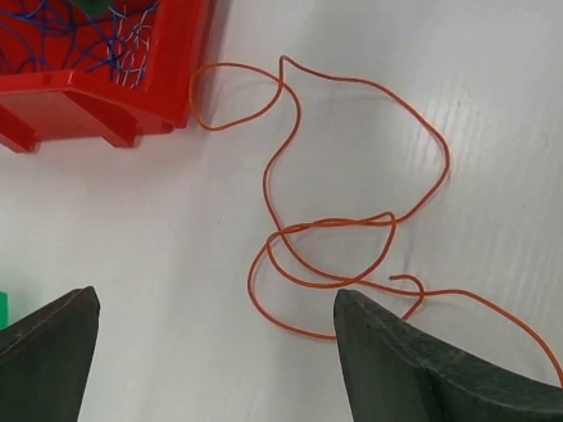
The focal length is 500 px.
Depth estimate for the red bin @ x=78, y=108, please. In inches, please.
11.0 inches or so.
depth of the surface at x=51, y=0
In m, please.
Approximately 0.348 meters.
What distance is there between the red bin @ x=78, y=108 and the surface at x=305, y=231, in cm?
About 14.5 centimeters, straight-line.
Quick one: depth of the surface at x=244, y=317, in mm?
Close to 263 millimeters.
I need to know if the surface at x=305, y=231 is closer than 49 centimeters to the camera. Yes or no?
yes
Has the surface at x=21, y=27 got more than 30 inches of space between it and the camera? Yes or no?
no
